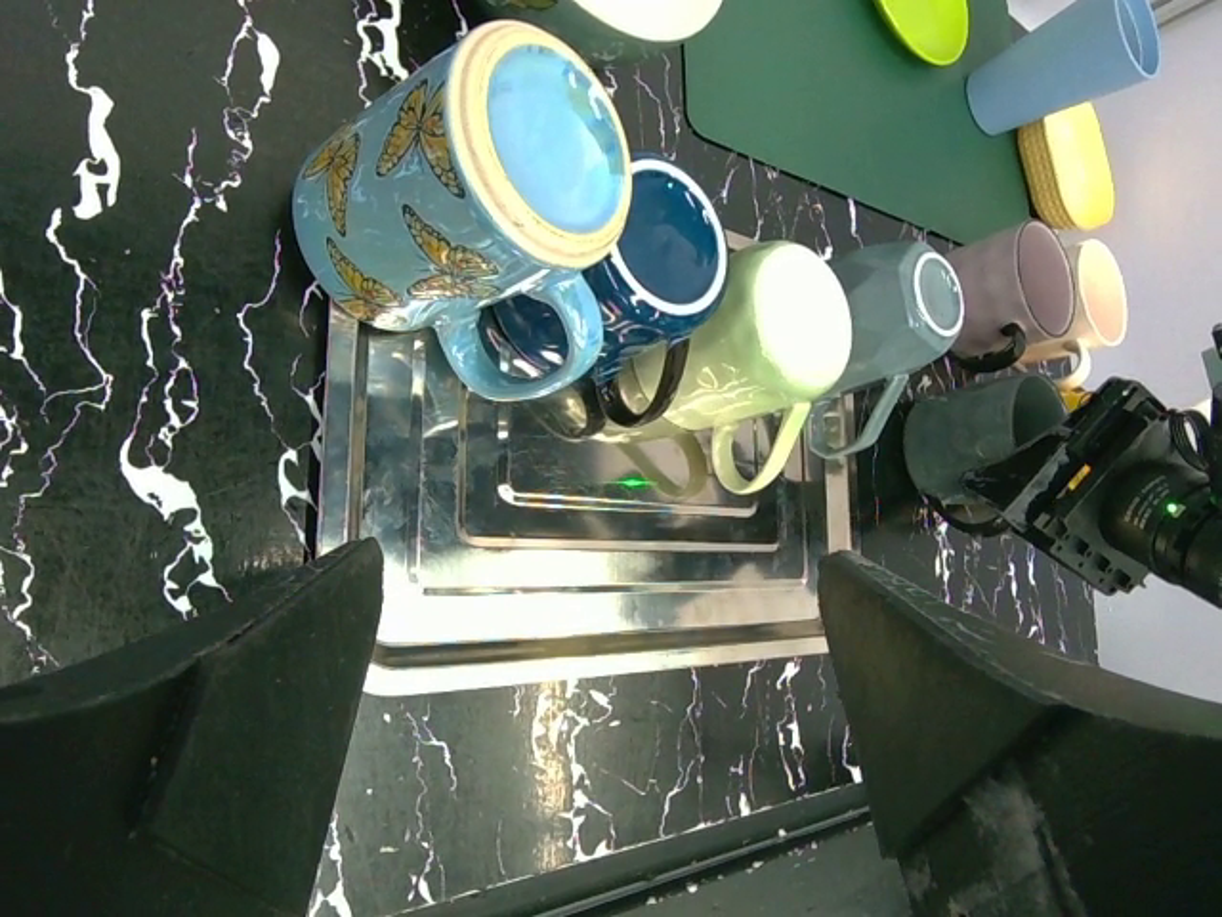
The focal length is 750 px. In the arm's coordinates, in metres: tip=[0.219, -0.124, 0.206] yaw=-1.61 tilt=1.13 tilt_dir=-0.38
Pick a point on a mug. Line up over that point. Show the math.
Mug: at (478, 186)
Spot straight below the gripper: (330, 568)
Error right in the image ~ 0.003 m
Error up in the image ~ 0.115 m
Image right, in the arm's axes = (cos(yaw), sin(yaw)) = (cos(-1.61), sin(-1.61)) = (-0.039, -0.999)
Image up, in the arm's axes = (-sin(yaw), cos(yaw)) = (0.999, -0.039)
Move = error right * image right + error up * image up = 0.003 * (-0.039, -0.999) + 0.115 * (0.999, -0.039) = (0.115, -0.007) m
New position = tip + move = (0.219, -0.124) + (0.115, -0.007) = (0.334, -0.131) m
Distance to move = sqrt(0.115**2 + (-0.007)**2) = 0.115 m
Already lined up (within 0.02 m)? 0.115 >= 0.02, so no
